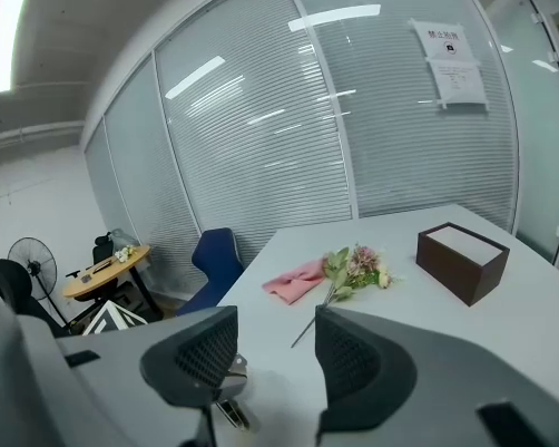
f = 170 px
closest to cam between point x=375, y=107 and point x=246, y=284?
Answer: point x=246, y=284
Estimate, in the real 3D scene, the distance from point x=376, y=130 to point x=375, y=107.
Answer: 11.2 centimetres
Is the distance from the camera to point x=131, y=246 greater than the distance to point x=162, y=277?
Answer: no
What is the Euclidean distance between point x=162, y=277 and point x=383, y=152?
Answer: 233.6 centimetres
